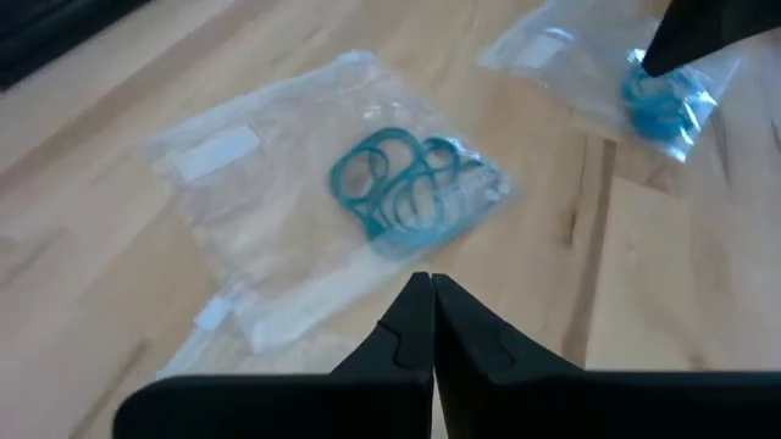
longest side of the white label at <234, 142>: 48 mm
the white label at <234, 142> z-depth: 230 mm
